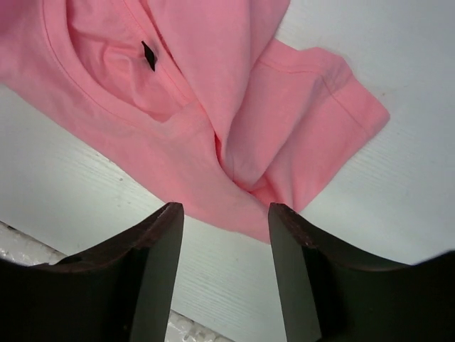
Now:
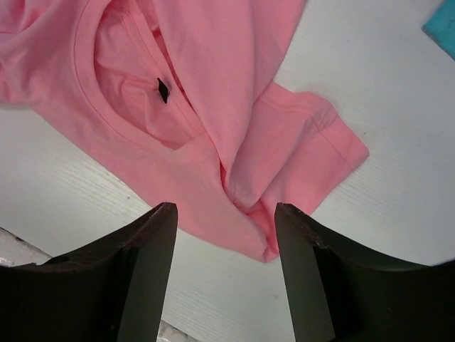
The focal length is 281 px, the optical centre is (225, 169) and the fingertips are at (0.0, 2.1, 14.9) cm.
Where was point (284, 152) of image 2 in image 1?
[289, 119]
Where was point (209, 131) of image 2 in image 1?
[200, 98]
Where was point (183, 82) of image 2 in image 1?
[169, 43]
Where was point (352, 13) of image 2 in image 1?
out of view
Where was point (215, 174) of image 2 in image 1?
[210, 147]
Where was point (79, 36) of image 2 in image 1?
out of view
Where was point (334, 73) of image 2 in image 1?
[347, 24]
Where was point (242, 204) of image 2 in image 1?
[243, 181]
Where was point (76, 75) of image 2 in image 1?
[48, 43]
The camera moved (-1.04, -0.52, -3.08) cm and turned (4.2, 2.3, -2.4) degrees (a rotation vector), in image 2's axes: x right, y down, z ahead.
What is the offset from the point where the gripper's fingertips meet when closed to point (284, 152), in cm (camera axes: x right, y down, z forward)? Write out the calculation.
Same point in image 1: (289, 119)
Lens distortion: small
Without the rotation = (289, 119) rotated by (-4.2, -2.3, 2.4) degrees = (278, 143)
Shift in y = 143 - 152 = -9 px, too small to triangulate
Estimated depth ≈ 25.9 cm
Right of the camera = (x - centre x) × depth / focal length = (284 - 225) × 25.9 / 281 = 5.4 cm
Down from the camera = (y - centre y) × depth / focal length = (152 - 169) × 25.9 / 281 = -1.6 cm
From the fingertips = (right, down, depth) - fingertips = (5.4, -1.6, 25.9) - (0.0, 2.1, 14.9) = (5.4, -3.7, 11.0) cm
Between the fingers? no
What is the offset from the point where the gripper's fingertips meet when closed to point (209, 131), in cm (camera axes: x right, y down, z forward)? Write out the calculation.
Same point in image 1: (200, 98)
Lens distortion: small
Without the rotation = (200, 98) rotated by (-4.2, -2.3, 2.4) degrees = (192, 118)
Shift in x = 192 - 209 = -17 px
Pixels from centre = 192 - 225 = -33 px
Depth = (focal length × move right - pixels from centre × move ahead) / shift = (281 × (-1.04) - (-33) × (-3.08)) / (-17) = (-292.24 - 101.64) / (-17) = -393.88 / (-17) = 23.2 cm
Right of the camera = (x - centre x) × depth / focal length = (209 - 225) × 23.2 / 281 = -1.3 cm
Down from the camera = (y - centre y) × depth / focal length = (131 - 169) × 23.2 / 281 = -3.1 cm
From the fingertips = (right, down, depth) - fingertips = (-1.3, -3.1, 23.2) - (0.0, 2.1, 14.9) = (-1.3, -5.2, 8.3) cm
Between the fingers? no
